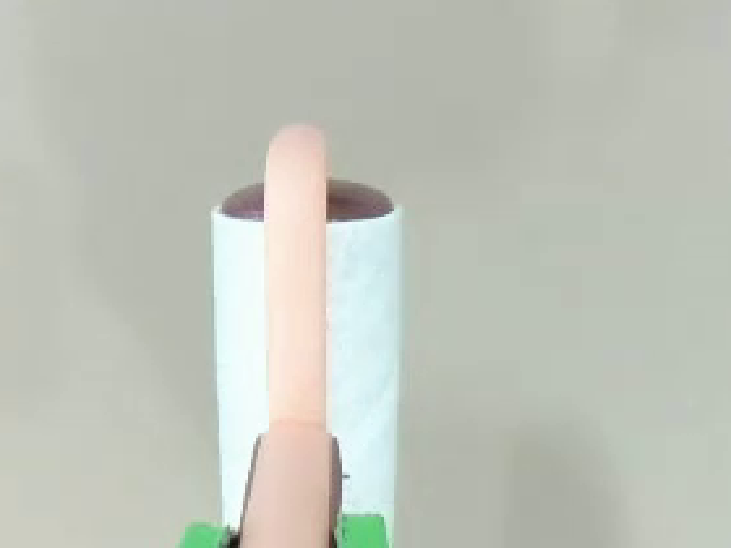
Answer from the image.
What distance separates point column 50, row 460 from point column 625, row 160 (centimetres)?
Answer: 31.8 centimeters
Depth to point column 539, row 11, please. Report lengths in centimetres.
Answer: 39.8 centimeters
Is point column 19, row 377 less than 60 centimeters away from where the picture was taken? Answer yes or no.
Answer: yes
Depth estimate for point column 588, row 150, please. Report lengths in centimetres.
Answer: 40.3 centimeters
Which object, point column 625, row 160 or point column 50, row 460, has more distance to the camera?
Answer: point column 50, row 460
